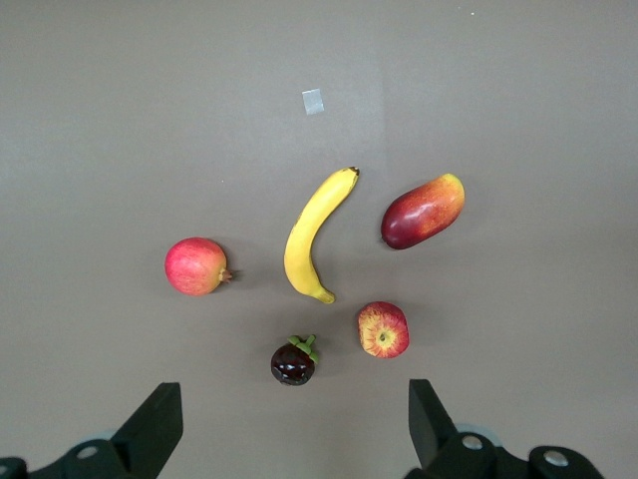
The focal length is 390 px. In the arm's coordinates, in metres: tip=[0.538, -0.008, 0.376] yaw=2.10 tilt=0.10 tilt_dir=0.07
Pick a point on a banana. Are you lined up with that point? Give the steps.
Banana: at (311, 235)
Spot straight below the gripper: (327, 239)
Offset right in the image ≈ -0.020 m
Offset up in the image ≈ 0.011 m
Image right, in the arm's axes = (cos(yaw), sin(yaw)) = (cos(2.10), sin(2.10)) = (-0.505, 0.863)
Image up, in the arm's axes = (-sin(yaw), cos(yaw)) = (-0.863, -0.505)
Move = offset right × image right + offset up × image up = -0.020 × (-0.505, 0.863) + 0.011 × (-0.863, -0.505) = (0.001, -0.023) m
New position = tip + move = (0.538, -0.008) + (0.001, -0.023) = (0.539, -0.031) m
Length of the move = √(0.001² + (-0.023)²) = 0.023 m
Lined up (within 0.02 m)? 0.023 ≥ 0.02, so no
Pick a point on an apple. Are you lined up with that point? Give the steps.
Apple: at (384, 330)
Spot straight below the gripper: (327, 239)
Offset right in the image ≈ 0.073 m
Offset up in the image ≈ -0.109 m
Image right, in the arm's axes = (cos(yaw), sin(yaw)) = (cos(2.10), sin(2.10)) = (-0.505, 0.863)
Image up, in the arm's axes = (-sin(yaw), cos(yaw)) = (-0.863, -0.505)
Move = offset right × image right + offset up × image up = 0.073 × (-0.505, 0.863) + (-0.109) × (-0.863, -0.505) = (0.057, 0.118) m
New position = tip + move = (0.538, -0.008) + (0.057, 0.118) = (0.595, 0.110) m
Length of the move = √(0.057² + 0.118²) = 0.131 m
Lined up (within 0.02 m)? 0.131 ≥ 0.02, so no
